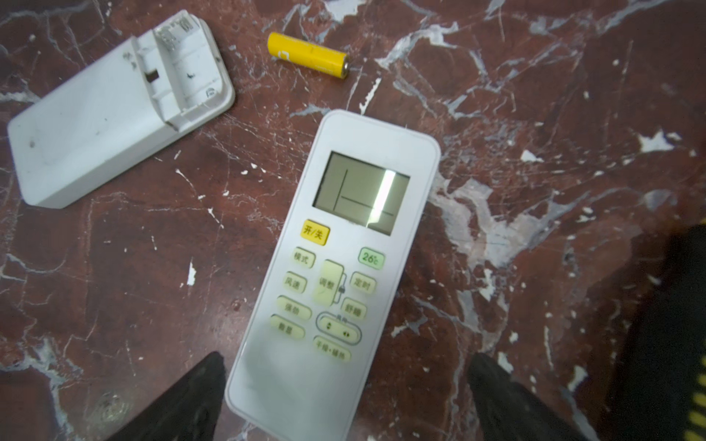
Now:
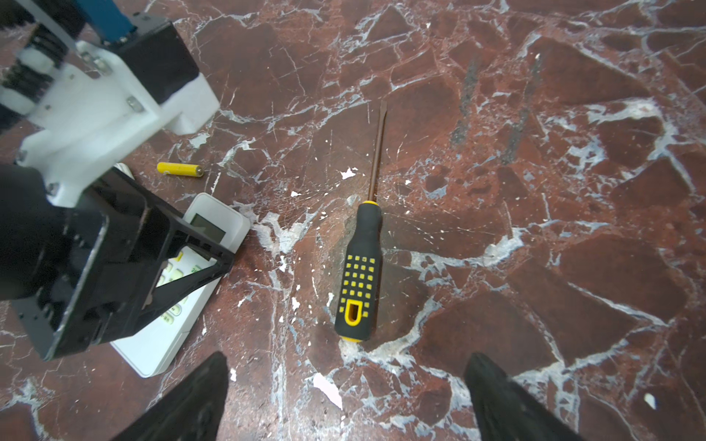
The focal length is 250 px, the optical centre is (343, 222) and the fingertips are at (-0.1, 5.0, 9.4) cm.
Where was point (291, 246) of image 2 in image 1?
[508, 256]
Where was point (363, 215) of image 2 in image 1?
out of view
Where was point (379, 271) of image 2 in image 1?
out of view
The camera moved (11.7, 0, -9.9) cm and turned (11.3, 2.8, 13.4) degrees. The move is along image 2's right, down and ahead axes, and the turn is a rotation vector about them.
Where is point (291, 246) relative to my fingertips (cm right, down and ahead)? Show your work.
Match in image 1: (508, 256)
Lens distortion: small
With the camera's turn undone = (508, 256) rotated by (-11.3, -2.8, -13.4) degrees = (505, 267)
Shift in x = 505 - 291 = 214 px
Pixels from centre = 505 - 343 = 162 px
Depth = (focal length × move right - pixels from centre × move ahead) / shift = (250 × 11.7 - 162 × (-9.9)) / 214 = (2925 - (-1603.8)) / 214 = 4528.8 / 214 = 21.2 cm
Right of the camera ≈ -4.5 cm
Down from the camera ≈ 1.9 cm
From the fingertips = (right, down, depth) - fingertips = (-4.5, 1.9, 21.2) - (-0.1, 5.0, 9.4) = (-4.4, -3.1, 11.8) cm
Between the fingers? no
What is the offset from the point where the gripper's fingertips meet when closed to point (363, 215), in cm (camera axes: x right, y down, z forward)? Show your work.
Match in image 1: out of view, so can't triangulate
Depth by eye ≈ 19.1 cm
Right of the camera = (x - centre x) × depth / focal length = (363 - 343) × 19.1 / 250 = 1.5 cm
Down from the camera = (y - centre y) × depth / focal length = (215 - 222) × 19.1 / 250 = -0.5 cm
From the fingertips = (right, down, depth) - fingertips = (1.5, -0.5, 19.1) - (-0.1, 5.0, 9.4) = (1.6, -5.5, 9.7) cm
Between the fingers? no
